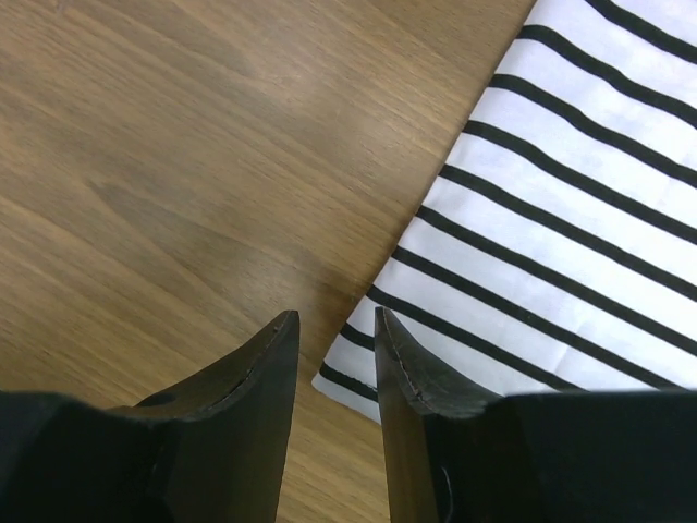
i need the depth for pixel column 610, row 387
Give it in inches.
7.0 in

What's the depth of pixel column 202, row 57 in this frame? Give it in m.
0.166 m

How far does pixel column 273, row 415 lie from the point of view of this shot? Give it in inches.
3.9 in

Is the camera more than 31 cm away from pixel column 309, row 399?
No

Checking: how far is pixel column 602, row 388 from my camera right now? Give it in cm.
17.7 cm

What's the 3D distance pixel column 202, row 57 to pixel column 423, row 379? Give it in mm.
149 mm

